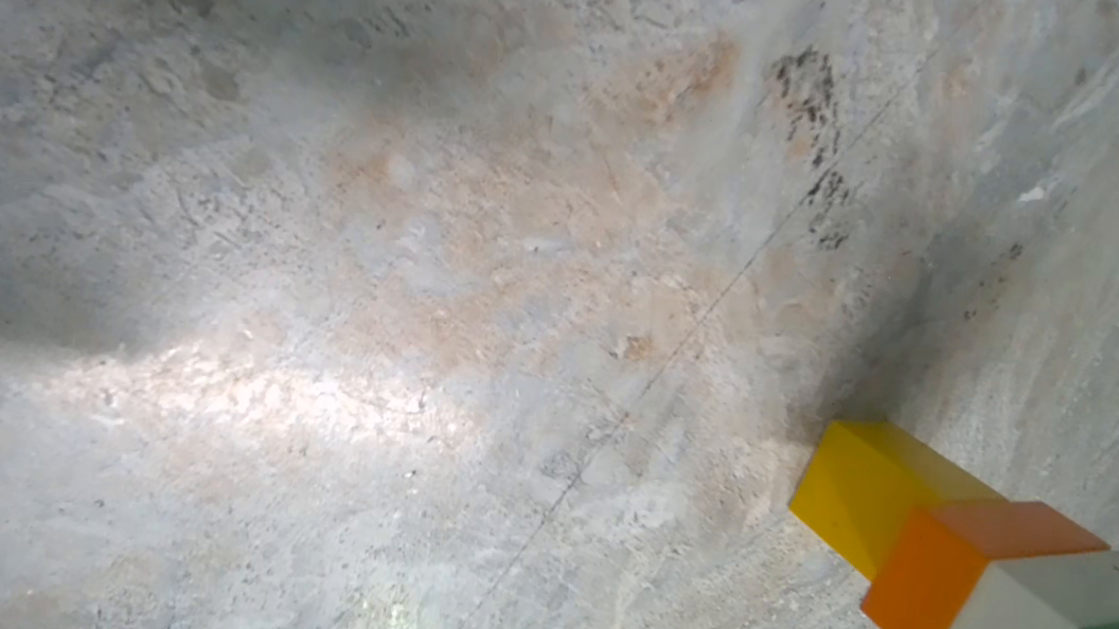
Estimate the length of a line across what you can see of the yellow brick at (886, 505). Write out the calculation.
Physical size ≈ 4.1 cm
Opposite edges: (849, 562), (927, 445)
Size in pixels = √((927 − 849)² + (562 − 445)²) = 141 px
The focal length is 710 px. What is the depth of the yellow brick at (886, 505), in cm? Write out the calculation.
Distance from the camera = focal length × physical size ÷ size in pixels = 710 × 4.1 ÷ 141 = 20.6 cm
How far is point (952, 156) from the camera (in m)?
0.20
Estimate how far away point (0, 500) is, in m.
0.13
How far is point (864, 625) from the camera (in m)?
0.28
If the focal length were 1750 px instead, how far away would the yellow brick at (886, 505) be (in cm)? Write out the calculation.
Distance from the camera = focal length × physical size ÷ size in pixels = 1750 × 4.1 ÷ 141 = 50.9 cm
